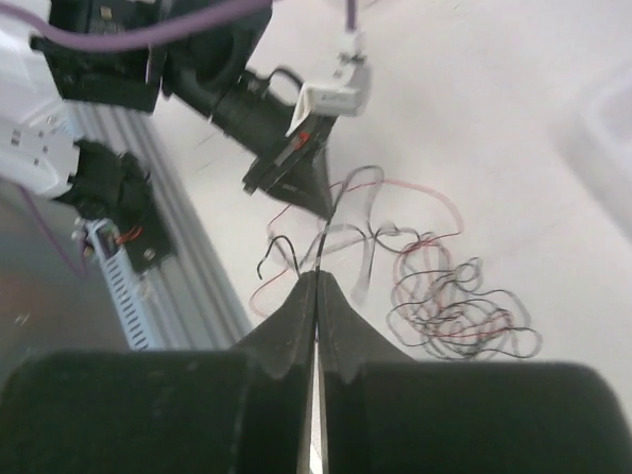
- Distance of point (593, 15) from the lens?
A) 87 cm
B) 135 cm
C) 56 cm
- C) 56 cm
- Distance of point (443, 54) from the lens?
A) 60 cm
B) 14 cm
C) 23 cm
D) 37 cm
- A) 60 cm
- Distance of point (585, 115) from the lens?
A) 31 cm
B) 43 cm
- B) 43 cm
